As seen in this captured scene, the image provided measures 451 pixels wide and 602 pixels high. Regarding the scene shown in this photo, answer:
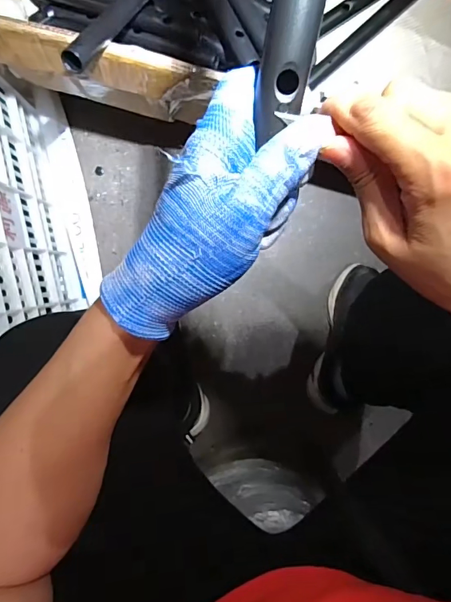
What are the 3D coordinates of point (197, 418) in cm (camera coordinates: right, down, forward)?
(-4.7, 19.8, 70.8)

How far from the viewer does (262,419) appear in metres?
0.743

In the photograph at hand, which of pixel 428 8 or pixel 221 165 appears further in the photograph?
pixel 428 8

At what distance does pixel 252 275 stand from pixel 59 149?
0.394m

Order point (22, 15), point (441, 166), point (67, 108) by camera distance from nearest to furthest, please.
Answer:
point (441, 166) → point (22, 15) → point (67, 108)

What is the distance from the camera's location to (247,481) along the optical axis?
2.096 ft

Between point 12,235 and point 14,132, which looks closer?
point 12,235

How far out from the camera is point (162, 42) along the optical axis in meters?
0.508

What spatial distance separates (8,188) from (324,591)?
565mm

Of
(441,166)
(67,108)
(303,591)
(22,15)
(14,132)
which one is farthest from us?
(67,108)

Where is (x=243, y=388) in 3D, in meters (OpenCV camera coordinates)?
(0.032, 0.158, 0.759)

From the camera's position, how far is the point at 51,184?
713mm

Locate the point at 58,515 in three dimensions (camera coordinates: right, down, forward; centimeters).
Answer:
(-9.7, 12.3, 24.1)

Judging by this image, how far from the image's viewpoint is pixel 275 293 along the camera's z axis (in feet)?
2.457

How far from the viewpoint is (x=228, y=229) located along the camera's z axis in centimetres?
17.7

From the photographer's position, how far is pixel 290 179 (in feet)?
0.607

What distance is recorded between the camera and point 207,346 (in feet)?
2.467

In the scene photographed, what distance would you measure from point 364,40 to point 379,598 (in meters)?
0.620

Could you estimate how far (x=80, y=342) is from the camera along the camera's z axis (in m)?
0.208

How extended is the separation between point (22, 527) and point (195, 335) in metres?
0.528

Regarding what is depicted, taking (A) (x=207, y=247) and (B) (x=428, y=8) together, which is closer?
(A) (x=207, y=247)

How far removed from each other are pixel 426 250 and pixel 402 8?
545 millimetres

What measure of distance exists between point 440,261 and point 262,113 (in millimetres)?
103
